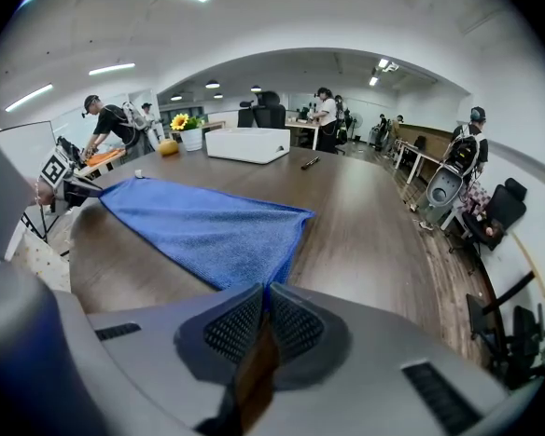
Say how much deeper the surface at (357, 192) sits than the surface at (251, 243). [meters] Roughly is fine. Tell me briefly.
It's 0.13 metres deeper.
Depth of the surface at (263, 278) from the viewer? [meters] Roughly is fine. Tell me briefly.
I'd say 0.13 metres.
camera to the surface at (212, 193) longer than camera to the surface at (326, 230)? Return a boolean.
true
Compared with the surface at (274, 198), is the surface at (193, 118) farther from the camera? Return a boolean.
true
